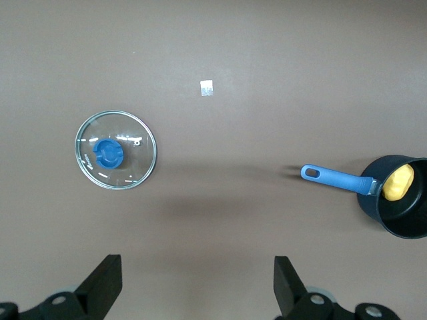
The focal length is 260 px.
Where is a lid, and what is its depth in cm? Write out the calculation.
Location: (115, 160)
Edge pixels: (75, 149), (156, 149)
Apparent size = 156 - 75 = 81 px
Real size ≈ 17.3 cm
Distance from the camera = focal length · real size / apparent size = 260 · 17.3 / 81 = 55.5 cm
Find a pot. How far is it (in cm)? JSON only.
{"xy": [397, 205], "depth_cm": 58.9}
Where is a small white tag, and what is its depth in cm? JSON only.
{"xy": [207, 89], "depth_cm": 54.0}
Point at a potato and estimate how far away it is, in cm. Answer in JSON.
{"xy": [399, 182], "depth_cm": 53.2}
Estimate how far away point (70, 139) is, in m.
0.551
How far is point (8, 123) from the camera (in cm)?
54.0
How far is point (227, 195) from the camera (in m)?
0.584
